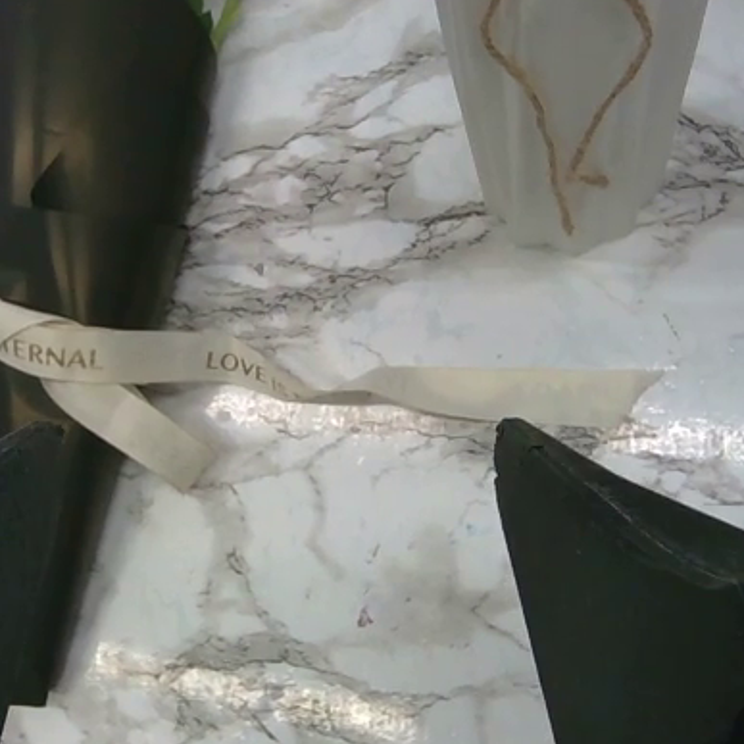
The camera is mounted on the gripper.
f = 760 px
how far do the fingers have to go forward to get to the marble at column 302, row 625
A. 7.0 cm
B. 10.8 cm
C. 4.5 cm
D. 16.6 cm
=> C
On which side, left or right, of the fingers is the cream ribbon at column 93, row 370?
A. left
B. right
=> A
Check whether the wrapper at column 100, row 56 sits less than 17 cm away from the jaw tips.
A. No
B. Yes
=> A
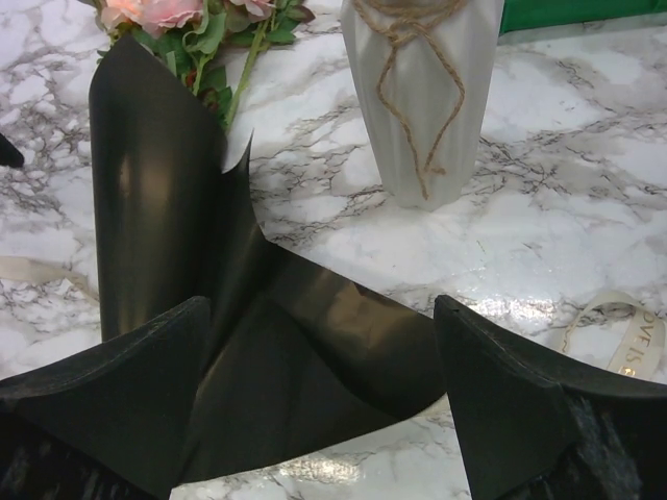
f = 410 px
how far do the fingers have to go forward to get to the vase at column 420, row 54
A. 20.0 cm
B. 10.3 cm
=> B
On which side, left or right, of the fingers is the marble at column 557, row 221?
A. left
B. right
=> B
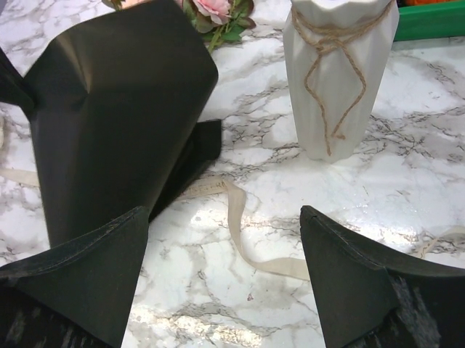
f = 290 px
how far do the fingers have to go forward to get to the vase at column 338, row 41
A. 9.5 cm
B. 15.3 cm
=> A
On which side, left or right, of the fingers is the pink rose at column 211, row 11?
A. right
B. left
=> B
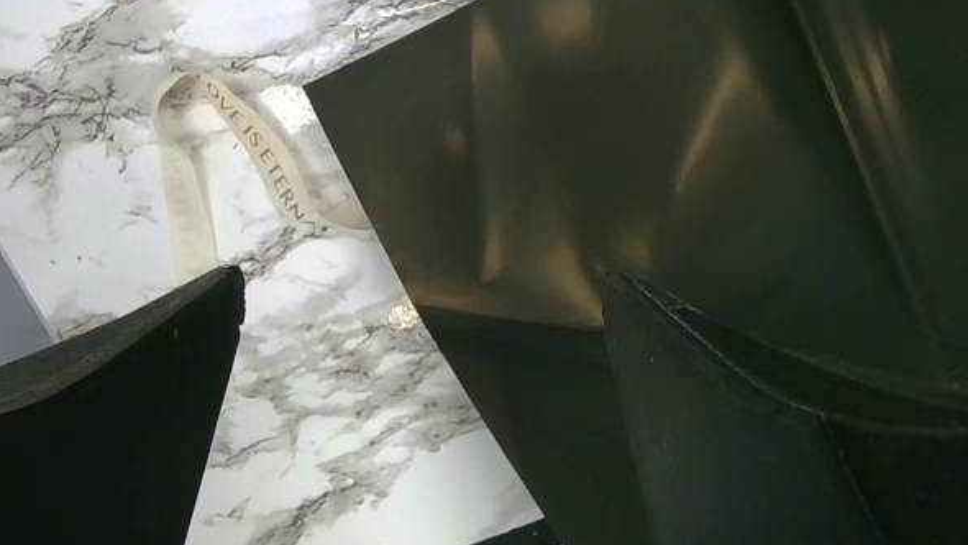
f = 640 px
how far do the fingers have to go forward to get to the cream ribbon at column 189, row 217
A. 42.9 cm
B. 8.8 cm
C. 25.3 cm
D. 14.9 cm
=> D
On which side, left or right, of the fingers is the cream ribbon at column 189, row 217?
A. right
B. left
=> B
